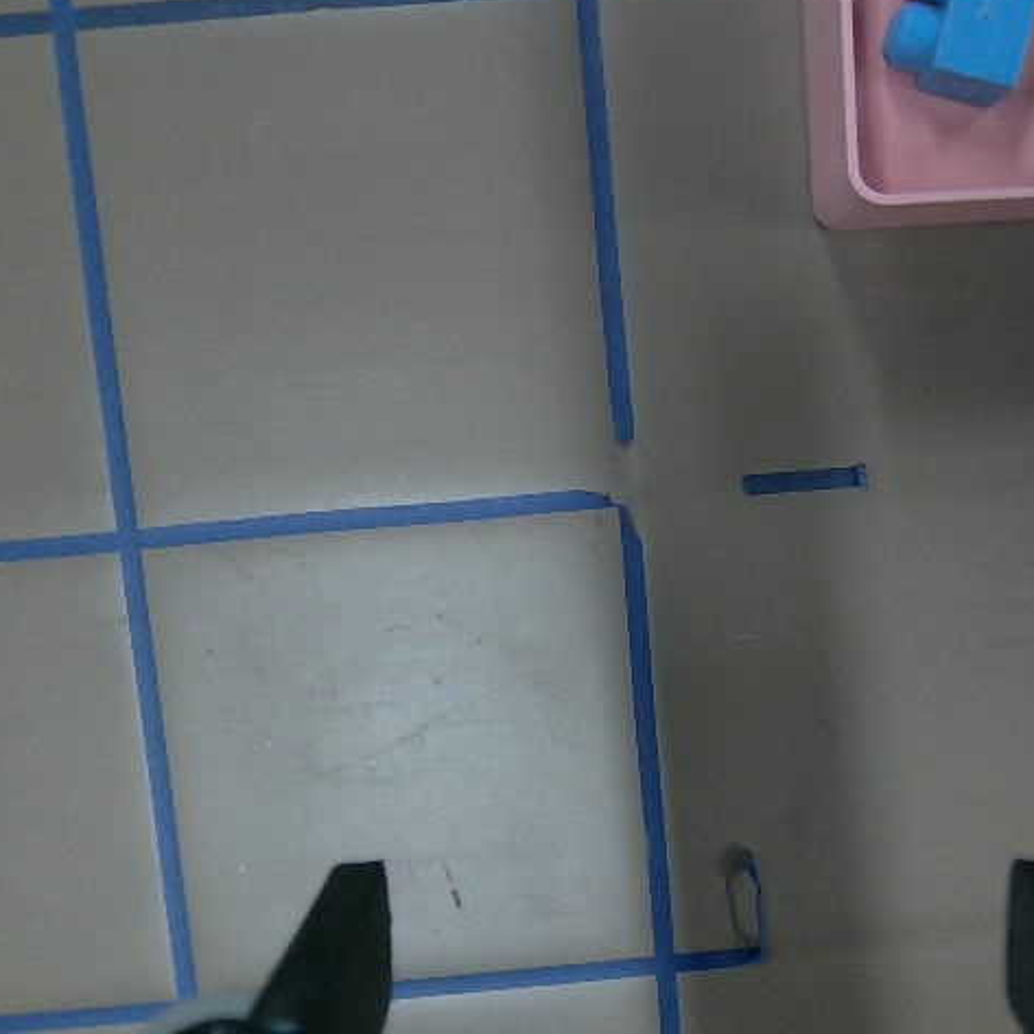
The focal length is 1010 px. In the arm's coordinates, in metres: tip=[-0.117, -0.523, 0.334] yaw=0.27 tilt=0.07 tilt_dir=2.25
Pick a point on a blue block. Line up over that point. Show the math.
Blue block: pixel (962, 38)
Where the gripper would land: (677, 596)
Offset right in the image ≈ 0.131 m
Offset up in the image ≈ 0.251 m
Image right, in the arm's axes = (cos(yaw), sin(yaw)) = (cos(0.27), sin(0.27)) = (0.964, 0.267)
Image up, in the arm's axes = (-sin(yaw), cos(yaw)) = (-0.267, 0.964)
Move = offset right · image right + offset up · image up = 0.131 · (0.964, 0.267) + 0.251 · (-0.267, 0.964) = (0.059, 0.277) m
New position = tip + move = (-0.117, -0.523) + (0.059, 0.277) = (-0.058, -0.246) m
Length of the move = √(0.059² + 0.277²) = 0.283 m
Lined up already (within 0.02 m)? 0.283 ≥ 0.02, so no
